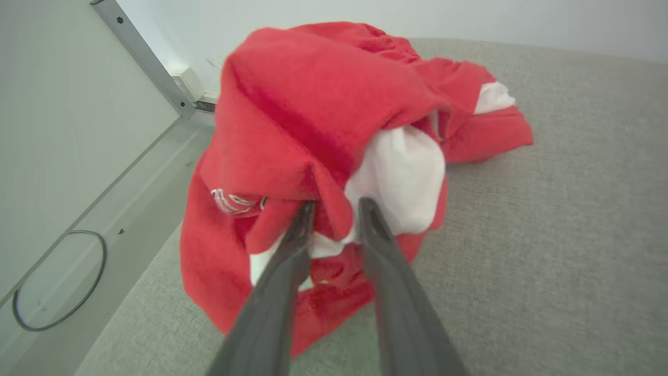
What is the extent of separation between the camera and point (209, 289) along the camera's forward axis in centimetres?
12.4

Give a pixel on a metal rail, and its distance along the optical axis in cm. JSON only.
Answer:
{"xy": [141, 51], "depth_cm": 53.7}

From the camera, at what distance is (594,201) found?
0.127m

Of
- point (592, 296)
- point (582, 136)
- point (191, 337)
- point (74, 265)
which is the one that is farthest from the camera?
point (74, 265)

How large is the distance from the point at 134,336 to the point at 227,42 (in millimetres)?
614

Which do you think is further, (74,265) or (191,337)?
(74,265)

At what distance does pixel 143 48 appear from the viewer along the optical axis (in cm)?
53.6

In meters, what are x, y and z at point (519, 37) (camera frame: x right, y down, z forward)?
(0.250, -0.220, 0.328)

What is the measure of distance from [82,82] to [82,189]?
0.781ft

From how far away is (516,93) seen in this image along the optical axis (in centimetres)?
19.0

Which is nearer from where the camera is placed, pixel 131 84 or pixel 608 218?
pixel 608 218

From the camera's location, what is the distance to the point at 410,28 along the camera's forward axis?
38.1 cm

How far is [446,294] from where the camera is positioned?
0.115 metres

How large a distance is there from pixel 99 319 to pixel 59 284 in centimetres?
18.1

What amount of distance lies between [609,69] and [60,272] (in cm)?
100.0

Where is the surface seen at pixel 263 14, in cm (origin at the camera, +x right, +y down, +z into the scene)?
(-13.2, -35.2, 46.6)

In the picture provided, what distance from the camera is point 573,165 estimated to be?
0.142 metres

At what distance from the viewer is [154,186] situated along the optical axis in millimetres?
719
